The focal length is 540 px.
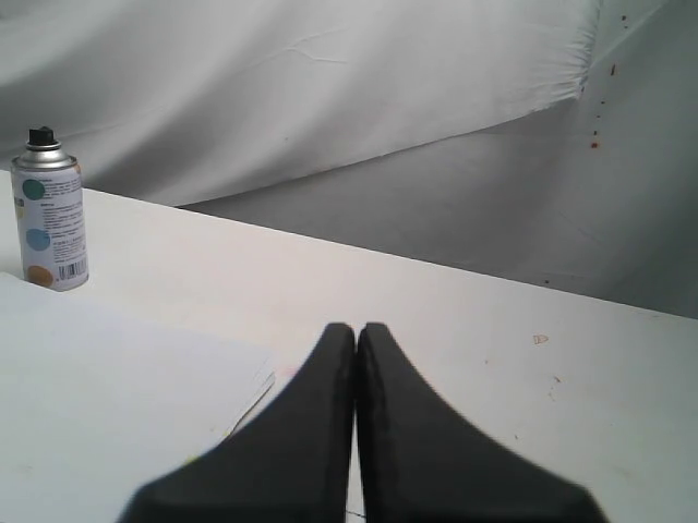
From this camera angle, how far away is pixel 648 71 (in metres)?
0.799

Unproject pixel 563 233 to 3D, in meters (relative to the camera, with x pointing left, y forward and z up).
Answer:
(-0.370, 0.928, 0.010)

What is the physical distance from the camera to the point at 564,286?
96.4 cm

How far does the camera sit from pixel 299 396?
0.274ft

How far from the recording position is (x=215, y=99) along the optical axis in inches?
38.51

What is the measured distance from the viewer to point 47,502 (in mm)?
340

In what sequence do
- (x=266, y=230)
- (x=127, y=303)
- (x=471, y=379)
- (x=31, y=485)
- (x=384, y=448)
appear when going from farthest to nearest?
1. (x=266, y=230)
2. (x=127, y=303)
3. (x=471, y=379)
4. (x=31, y=485)
5. (x=384, y=448)

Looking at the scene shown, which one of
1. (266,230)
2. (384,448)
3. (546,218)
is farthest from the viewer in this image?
(546,218)

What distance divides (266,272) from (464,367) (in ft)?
0.891

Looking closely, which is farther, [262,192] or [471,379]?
[262,192]

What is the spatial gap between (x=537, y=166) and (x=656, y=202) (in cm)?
19.3

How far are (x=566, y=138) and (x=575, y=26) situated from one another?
0.168m

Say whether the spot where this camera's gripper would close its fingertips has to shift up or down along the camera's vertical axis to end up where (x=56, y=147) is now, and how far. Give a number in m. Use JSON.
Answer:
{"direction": "up", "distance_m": 0.128}

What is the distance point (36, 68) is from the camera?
3.409 feet

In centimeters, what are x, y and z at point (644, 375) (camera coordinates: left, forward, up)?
(-29.5, 54.2, -13.6)

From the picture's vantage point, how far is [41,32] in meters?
1.014

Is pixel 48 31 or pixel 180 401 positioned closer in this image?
pixel 180 401

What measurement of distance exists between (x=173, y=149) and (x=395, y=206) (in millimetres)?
442

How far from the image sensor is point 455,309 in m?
0.628

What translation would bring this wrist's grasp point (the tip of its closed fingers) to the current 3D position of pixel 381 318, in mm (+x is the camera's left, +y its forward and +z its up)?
(-35, 469, -53)

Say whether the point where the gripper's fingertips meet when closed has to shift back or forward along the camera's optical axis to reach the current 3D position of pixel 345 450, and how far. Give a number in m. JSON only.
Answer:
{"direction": "back", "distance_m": 0.048}

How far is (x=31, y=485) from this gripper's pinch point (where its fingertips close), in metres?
0.335

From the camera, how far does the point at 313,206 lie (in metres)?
1.026

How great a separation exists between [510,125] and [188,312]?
0.593 metres

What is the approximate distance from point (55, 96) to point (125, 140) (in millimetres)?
165

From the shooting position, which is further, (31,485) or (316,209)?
(316,209)

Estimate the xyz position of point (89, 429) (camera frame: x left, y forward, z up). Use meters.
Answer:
(0.191, 0.401, -0.141)
